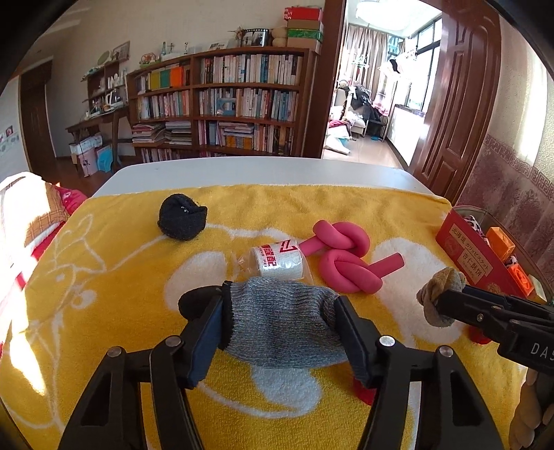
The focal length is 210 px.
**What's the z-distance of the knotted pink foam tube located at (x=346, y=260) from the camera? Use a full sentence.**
From the lens, the knotted pink foam tube located at (x=346, y=260) is about 20.3 centimeters away.

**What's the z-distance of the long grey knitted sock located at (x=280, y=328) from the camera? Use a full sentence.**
From the lens, the long grey knitted sock located at (x=280, y=328) is about 10.9 centimeters away.

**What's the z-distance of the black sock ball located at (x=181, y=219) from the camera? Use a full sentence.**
From the lens, the black sock ball located at (x=181, y=219) is about 20.4 centimeters away.

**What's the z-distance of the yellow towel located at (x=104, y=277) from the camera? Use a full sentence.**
From the lens, the yellow towel located at (x=104, y=277) is about 16.8 centimeters away.

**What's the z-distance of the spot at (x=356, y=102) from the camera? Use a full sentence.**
From the lens, the spot at (x=356, y=102) is about 340.0 centimeters away.

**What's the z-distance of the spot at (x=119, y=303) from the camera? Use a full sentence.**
From the lens, the spot at (x=119, y=303) is about 15.2 centimeters away.

